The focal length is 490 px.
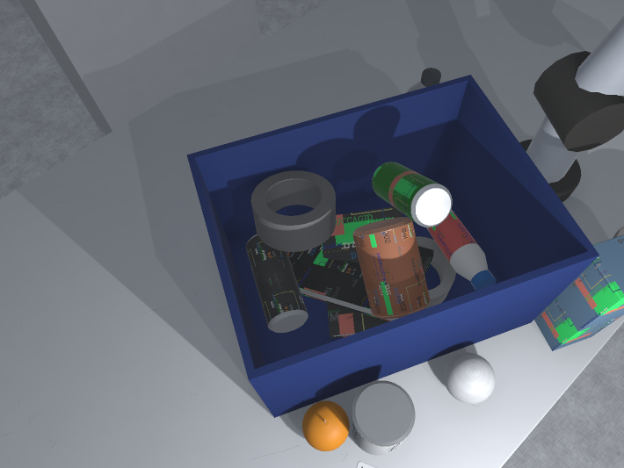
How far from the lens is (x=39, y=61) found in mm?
2261

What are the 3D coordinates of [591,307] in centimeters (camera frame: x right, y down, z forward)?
(33.7, 8.9, 57.7)

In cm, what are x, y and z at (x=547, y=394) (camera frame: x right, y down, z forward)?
(32.8, 22.3, 66.6)

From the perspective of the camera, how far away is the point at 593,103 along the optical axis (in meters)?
0.63

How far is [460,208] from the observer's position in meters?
0.81

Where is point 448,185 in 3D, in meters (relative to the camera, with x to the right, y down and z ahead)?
(0.235, -0.083, 0.832)

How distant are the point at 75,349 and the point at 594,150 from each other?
93.1cm

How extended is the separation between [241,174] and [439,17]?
0.67m

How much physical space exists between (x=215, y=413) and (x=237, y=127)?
0.52 metres

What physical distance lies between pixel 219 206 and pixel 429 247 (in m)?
0.32

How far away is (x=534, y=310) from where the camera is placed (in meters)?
0.65

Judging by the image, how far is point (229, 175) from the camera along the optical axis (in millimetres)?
671

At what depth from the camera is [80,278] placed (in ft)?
2.60

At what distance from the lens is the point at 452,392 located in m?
0.64

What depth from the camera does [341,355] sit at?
0.52 meters

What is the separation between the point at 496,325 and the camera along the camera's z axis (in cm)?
65.1

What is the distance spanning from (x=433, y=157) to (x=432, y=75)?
12.9cm

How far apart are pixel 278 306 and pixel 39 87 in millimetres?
2080
